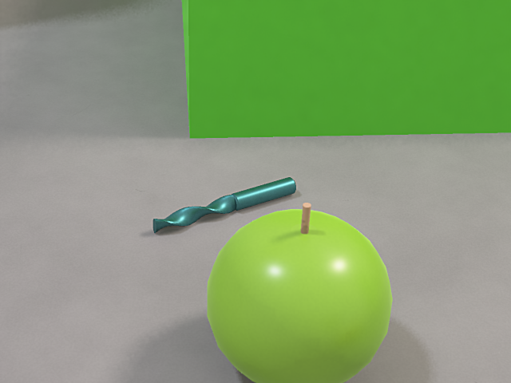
Prompt: Which has the larger depth value, pixel (324, 81) or pixel (13, 327)?
Response: pixel (324, 81)

Prompt: Estimate depth: pixel (224, 345). Use millimetres. Number only.
Response: 254

Prompt: I'm trying to figure out if pixel (323, 5) or pixel (304, 308) is closer to the camera. Which?
Response: pixel (304, 308)

Prompt: Tell me the distance from the camera to pixel (283, 120). Use millimetres. Number only.
Response: 403

Prompt: How far is pixel (187, 317) from where the picture was taken, in millimetres? Number only.
Response: 299

Prompt: Distance of pixel (304, 308) relative to pixel (283, 120), in millimetres? Number only.
Response: 179

